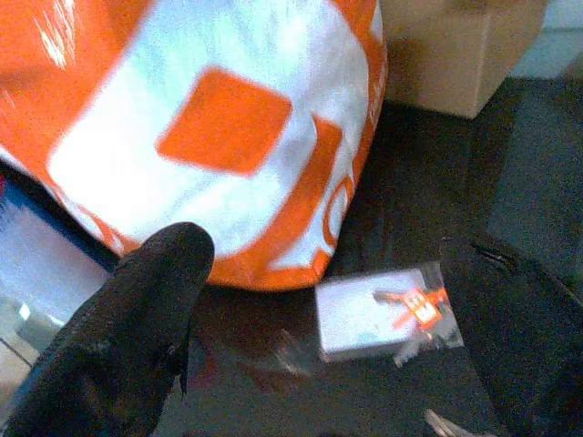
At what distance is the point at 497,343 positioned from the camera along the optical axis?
7.5 cm

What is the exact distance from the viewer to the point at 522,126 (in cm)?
35.7

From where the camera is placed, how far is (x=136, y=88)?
156 mm

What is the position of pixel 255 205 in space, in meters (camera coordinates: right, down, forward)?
(-0.023, -0.008, 0.221)

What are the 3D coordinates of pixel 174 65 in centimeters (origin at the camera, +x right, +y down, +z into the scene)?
(-5.2, -6.7, 16.1)

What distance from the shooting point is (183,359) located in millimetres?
80

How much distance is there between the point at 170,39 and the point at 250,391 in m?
0.237

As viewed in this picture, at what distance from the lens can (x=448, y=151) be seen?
1.180 feet

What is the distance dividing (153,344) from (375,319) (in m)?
0.226

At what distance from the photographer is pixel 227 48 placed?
0.174 m

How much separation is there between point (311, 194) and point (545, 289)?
7.55 inches

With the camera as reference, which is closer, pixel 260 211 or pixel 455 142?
pixel 260 211

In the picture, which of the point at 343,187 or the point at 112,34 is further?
the point at 343,187

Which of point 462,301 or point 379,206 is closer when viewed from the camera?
point 462,301

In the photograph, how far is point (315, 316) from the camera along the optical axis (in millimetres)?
292

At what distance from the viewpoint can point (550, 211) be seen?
29.6 cm

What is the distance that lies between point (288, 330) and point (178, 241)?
0.224m

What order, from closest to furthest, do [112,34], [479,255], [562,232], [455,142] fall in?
[479,255], [112,34], [562,232], [455,142]

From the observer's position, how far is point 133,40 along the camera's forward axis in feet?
0.486

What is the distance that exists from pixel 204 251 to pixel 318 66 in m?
0.168

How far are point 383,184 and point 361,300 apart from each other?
4.80 inches

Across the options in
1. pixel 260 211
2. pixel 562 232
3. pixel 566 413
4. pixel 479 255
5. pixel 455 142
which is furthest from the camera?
pixel 455 142

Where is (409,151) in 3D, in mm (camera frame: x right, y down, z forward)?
(115, -67, 370)
